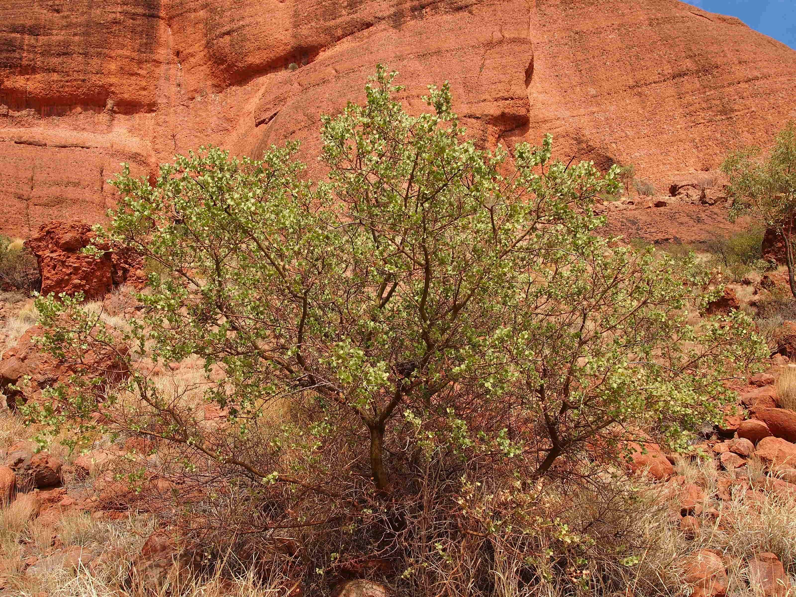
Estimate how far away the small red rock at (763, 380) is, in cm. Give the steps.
Opposite edges: (748, 382), (774, 377)
Actual size ≈ 32.3 cm
Apparent size = √((774 − 748)² + (382 − 377)²) = 26 px
Focal length ≈ 530 px
Depth = focal length × actual size / apparent size = 530 × 32.3 / 26 = 658.4 cm
